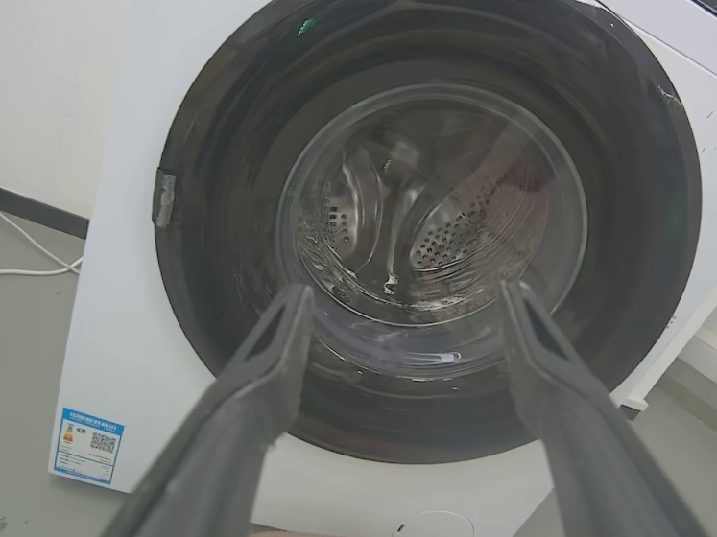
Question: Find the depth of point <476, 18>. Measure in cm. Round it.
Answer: Approx. 35 cm

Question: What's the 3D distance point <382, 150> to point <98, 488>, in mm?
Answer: Approx. 580 mm

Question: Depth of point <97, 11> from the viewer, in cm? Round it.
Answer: Approx. 92 cm

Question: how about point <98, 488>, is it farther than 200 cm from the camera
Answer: Nope

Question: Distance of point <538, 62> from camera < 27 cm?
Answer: Nope

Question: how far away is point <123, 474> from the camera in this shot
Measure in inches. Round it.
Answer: Approx. 24 in

